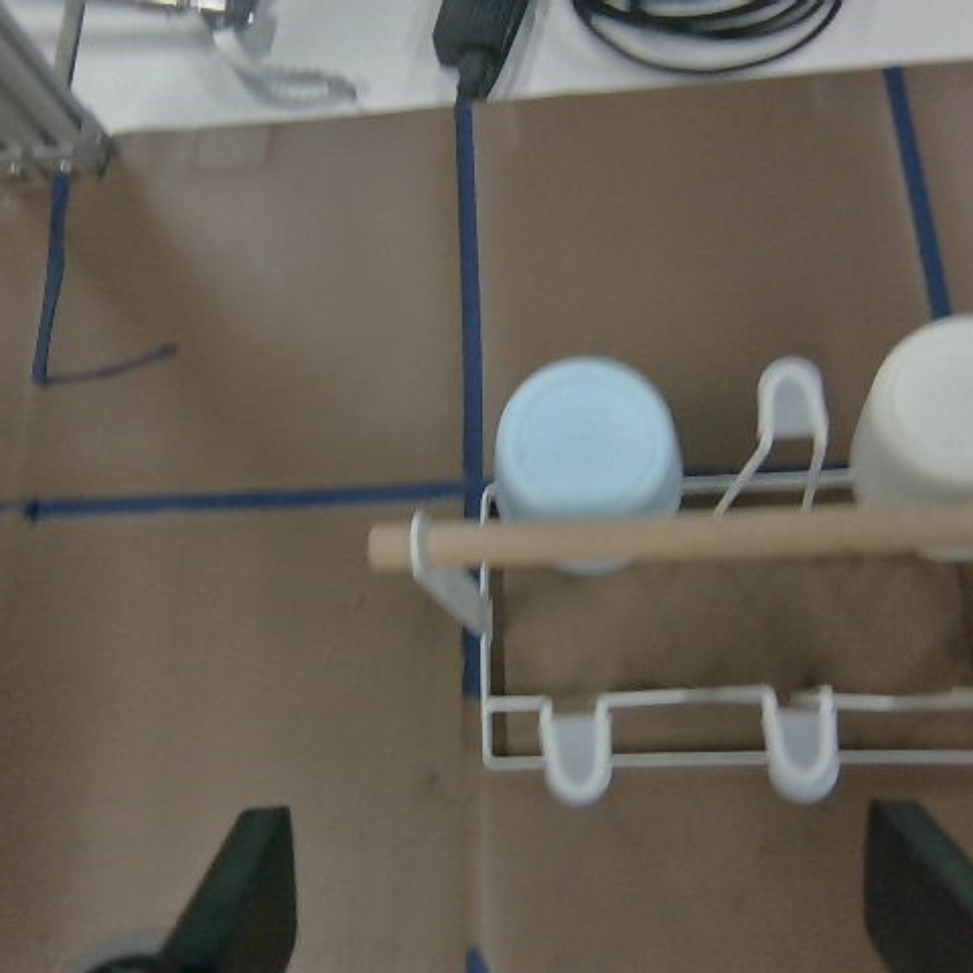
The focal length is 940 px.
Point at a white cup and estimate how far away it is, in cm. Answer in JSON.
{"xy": [588, 451], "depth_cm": 29.8}
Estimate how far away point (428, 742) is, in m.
0.438
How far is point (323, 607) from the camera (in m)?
0.463
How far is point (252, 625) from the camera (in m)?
0.464
